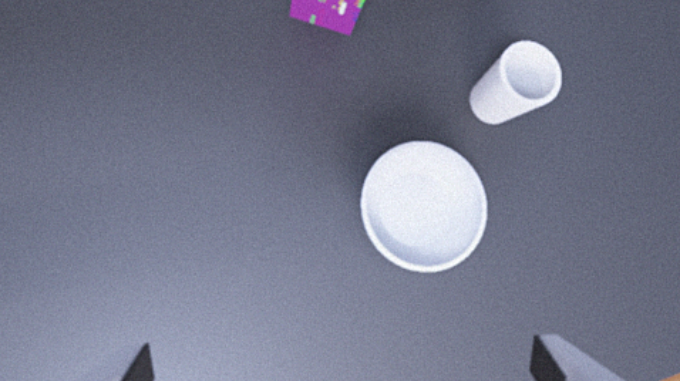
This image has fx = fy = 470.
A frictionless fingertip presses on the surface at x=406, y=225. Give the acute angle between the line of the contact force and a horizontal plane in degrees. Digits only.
90
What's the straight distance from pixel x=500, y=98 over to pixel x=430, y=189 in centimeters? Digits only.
8.7
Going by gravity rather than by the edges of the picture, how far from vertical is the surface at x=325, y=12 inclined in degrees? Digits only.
0
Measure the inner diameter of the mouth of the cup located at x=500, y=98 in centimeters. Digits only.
4.2
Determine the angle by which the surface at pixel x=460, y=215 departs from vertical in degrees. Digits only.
51
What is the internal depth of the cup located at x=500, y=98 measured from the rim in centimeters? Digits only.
5.3
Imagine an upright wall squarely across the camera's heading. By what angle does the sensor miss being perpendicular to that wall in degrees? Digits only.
14
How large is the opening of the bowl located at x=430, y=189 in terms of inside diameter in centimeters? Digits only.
9.1
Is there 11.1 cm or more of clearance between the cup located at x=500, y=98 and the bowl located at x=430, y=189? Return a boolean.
false
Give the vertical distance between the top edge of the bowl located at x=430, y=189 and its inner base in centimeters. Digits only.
2.3
